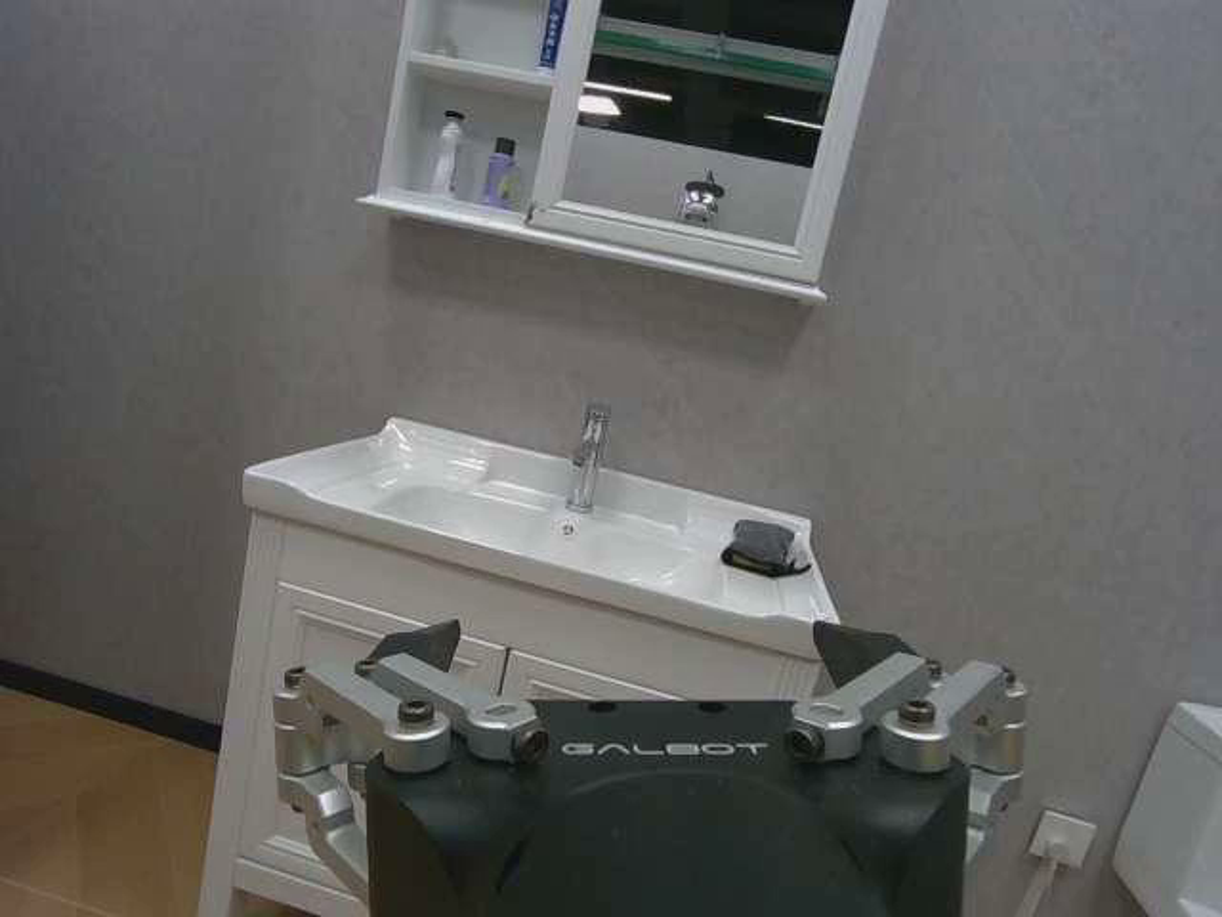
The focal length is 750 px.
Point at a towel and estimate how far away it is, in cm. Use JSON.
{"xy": [766, 547], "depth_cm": 118.9}
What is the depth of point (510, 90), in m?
1.28
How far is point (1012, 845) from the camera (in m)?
1.33
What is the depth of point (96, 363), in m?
1.52
